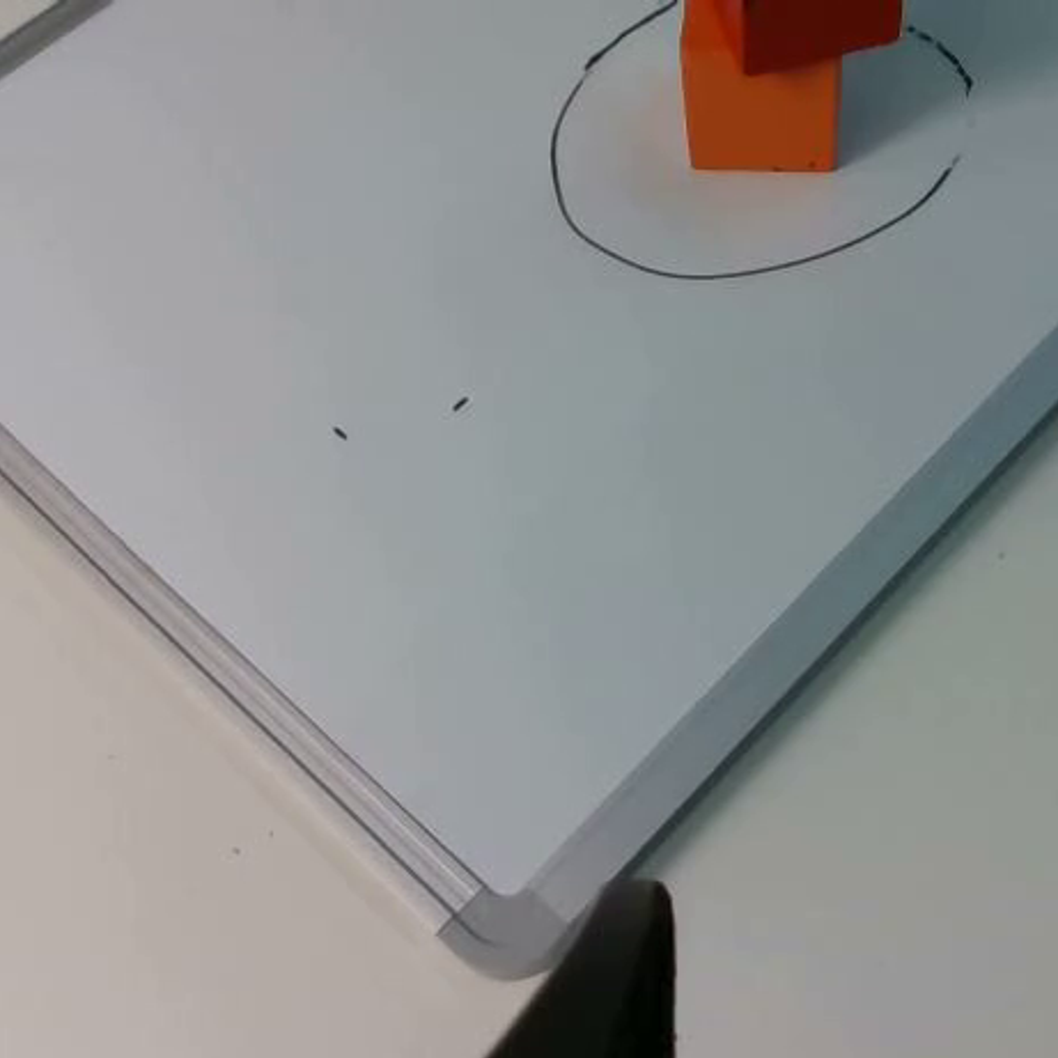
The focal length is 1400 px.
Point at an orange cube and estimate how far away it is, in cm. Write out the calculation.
Position in the image: (774, 120)
Edges: (685, 86), (841, 86)
Apparent span = 841 - 685 = 156 px
Actual span: about 4.9 cm
Distance = focal length * actual span / apparent span = 1400 * 4.9 / 156 = 44.0 cm
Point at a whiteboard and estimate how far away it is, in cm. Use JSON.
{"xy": [506, 510], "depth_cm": 42.4}
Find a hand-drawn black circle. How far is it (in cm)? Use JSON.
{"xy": [928, 40], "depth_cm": 50.0}
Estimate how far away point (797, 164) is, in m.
0.471
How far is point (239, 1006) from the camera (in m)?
0.367
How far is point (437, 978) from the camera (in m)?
0.368
